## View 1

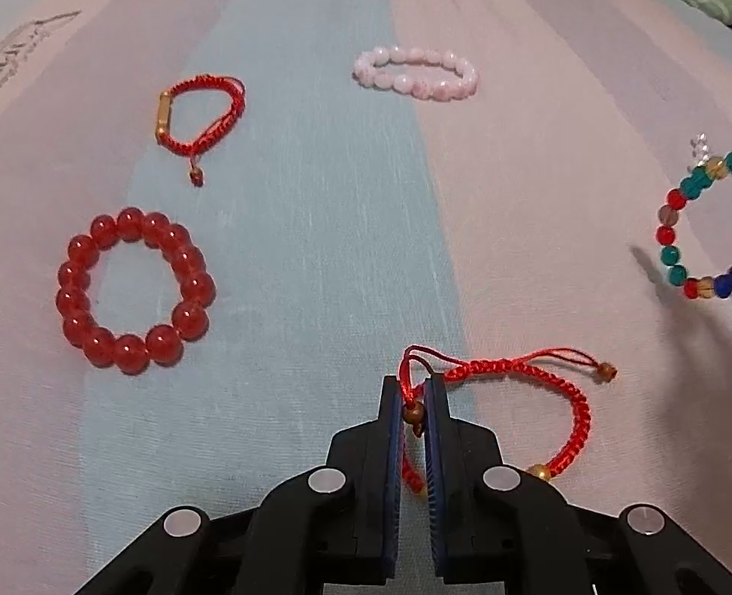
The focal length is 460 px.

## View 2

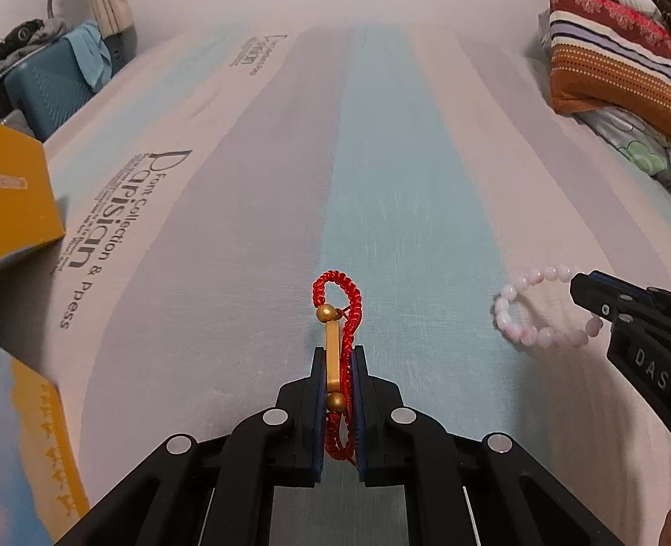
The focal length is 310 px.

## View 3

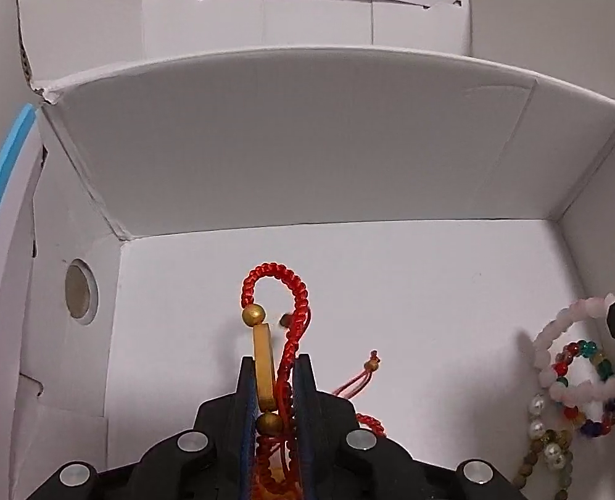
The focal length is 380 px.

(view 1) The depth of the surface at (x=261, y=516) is 68 mm.
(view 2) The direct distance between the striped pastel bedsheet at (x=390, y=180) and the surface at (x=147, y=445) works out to 296 mm.
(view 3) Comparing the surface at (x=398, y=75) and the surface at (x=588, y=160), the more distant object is the surface at (x=588, y=160).
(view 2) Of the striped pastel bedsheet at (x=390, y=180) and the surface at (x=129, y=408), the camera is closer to the surface at (x=129, y=408).
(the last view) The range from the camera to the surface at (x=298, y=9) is 323 mm.
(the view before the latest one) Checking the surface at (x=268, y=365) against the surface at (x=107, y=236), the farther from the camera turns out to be the surface at (x=107, y=236).
